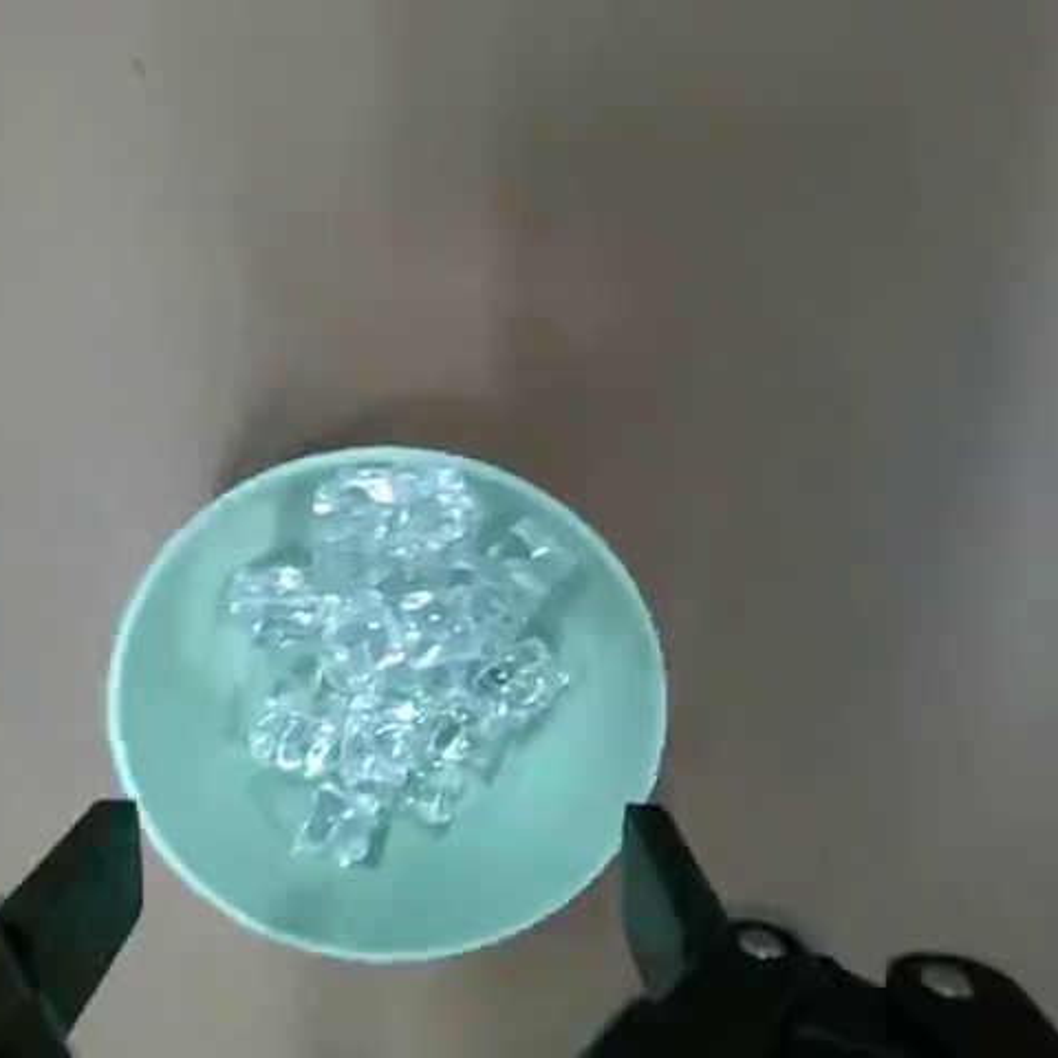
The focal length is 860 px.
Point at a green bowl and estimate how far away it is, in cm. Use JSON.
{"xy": [274, 871], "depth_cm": 23.5}
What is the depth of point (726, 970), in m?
0.092
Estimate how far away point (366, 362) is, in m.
0.235
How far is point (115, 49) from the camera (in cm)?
21.6
